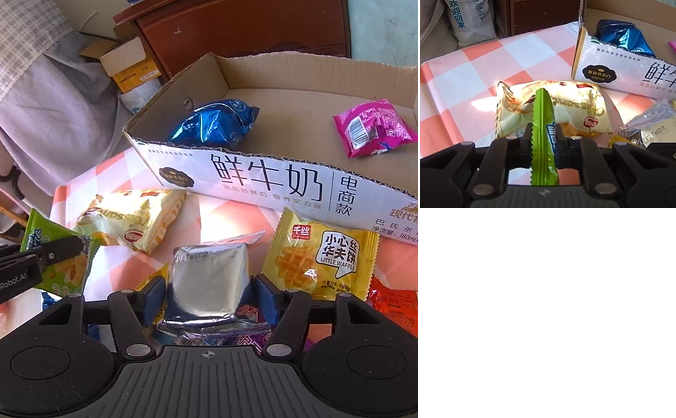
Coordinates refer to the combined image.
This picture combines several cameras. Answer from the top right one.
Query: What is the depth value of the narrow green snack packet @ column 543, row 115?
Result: 12.7 cm
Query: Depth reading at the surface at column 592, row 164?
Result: 7.8 cm
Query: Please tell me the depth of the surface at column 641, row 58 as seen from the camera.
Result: 21.1 cm
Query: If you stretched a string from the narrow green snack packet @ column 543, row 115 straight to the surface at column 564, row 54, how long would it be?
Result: 18.8 cm
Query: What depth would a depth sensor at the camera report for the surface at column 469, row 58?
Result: 27.5 cm
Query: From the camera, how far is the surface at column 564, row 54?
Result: 29.5 cm
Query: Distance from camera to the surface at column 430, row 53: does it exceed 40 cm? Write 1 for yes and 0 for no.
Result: 1
